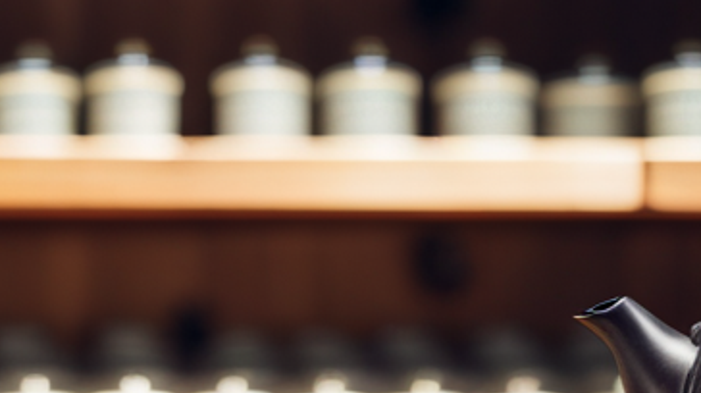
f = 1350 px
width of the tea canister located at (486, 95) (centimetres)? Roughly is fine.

9 cm

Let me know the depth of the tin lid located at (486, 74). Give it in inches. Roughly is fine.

44 in

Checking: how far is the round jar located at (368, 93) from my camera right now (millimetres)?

1120 mm

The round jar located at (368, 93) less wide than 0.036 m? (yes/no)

No

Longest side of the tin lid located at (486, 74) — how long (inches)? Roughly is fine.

3 in

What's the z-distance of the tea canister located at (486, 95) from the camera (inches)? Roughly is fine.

44 in

